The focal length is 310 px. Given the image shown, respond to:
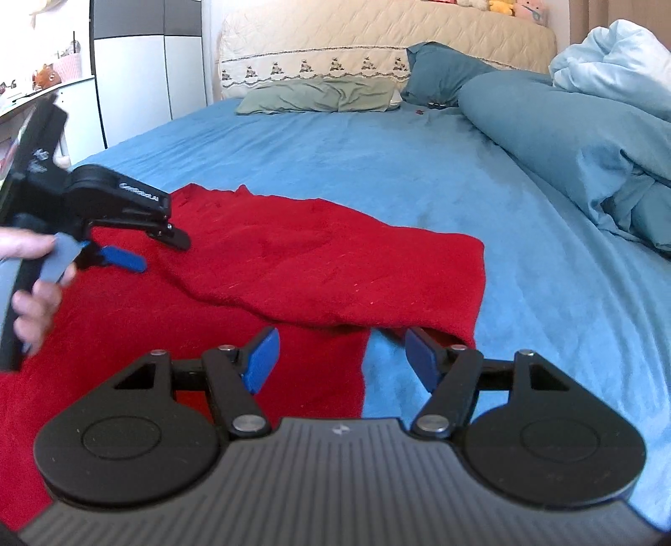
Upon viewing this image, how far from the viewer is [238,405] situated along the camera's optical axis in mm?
65

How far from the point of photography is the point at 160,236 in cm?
23.4

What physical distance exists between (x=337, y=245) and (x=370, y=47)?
57.19 inches

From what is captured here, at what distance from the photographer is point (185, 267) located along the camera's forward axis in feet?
0.850

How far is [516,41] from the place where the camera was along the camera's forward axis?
43.20 inches

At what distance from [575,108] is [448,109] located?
2.638 feet

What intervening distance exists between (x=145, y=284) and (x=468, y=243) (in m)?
0.304

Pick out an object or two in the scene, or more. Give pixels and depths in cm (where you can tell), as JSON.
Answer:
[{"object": "pale blue duvet", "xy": [620, 63]}, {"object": "garment", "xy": [318, 269], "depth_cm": 25.6}, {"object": "quilted headboard", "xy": [377, 38], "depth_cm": 123.8}, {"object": "long teal bolster", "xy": [557, 125], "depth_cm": 37.3}]

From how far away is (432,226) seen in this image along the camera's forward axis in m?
0.336

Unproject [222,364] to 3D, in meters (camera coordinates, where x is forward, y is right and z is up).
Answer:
(0.084, -0.035, -0.029)

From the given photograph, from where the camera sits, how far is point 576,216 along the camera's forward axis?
332mm

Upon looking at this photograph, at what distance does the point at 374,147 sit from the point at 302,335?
1.680 ft

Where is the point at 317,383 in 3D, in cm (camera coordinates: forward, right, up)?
(17.3, -1.4, -6.8)

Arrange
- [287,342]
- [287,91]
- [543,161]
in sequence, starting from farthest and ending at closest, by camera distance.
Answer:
[287,91]
[543,161]
[287,342]

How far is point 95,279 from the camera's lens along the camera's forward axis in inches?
9.49

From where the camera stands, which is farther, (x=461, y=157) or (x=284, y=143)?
(x=284, y=143)

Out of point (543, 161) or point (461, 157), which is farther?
point (461, 157)

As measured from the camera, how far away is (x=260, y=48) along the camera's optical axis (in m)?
1.326
